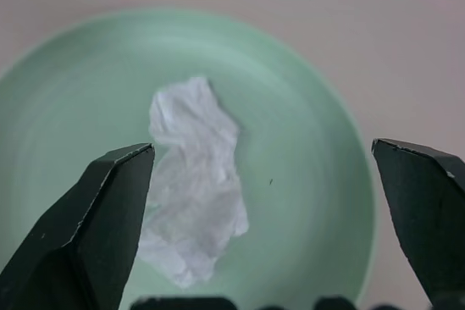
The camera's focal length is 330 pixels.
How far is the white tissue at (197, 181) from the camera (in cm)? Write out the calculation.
True size ≈ 10.7 cm
Opposite edges: (189, 285), (206, 78)
Size in pixels = √((206 − 189)² + (285 − 78)²) = 208 px
Depth = focal length × true size ÷ size in pixels = 330 × 10.7 ÷ 208 = 17.0 cm
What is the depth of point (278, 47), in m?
0.216
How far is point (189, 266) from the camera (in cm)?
15.0
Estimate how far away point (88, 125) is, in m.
0.178
